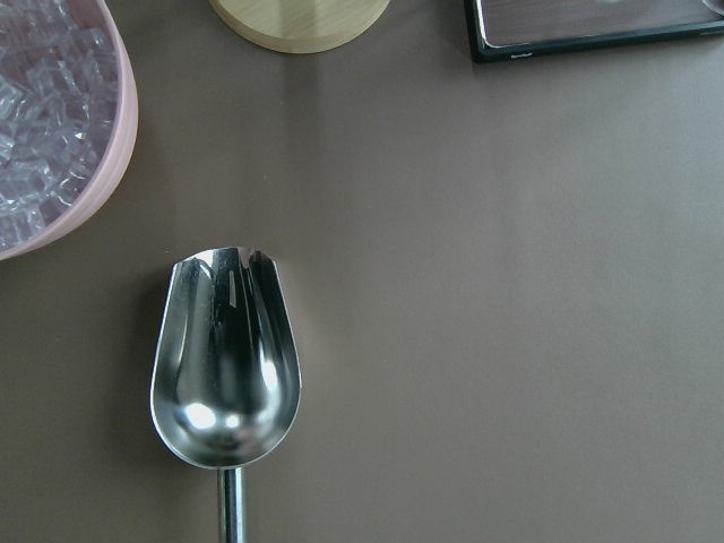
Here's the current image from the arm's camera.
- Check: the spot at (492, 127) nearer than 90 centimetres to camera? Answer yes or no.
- Yes.
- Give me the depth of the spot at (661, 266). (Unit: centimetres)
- 39.4 centimetres or so.
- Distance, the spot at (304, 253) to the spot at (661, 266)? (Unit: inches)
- Straight line: 10.5 inches.
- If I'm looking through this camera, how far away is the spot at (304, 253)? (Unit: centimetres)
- The spot at (304, 253) sits about 38.5 centimetres away.
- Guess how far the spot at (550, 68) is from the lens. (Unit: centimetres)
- I'd say 39.4 centimetres.
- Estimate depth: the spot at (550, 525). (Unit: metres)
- It's 0.387 metres away.
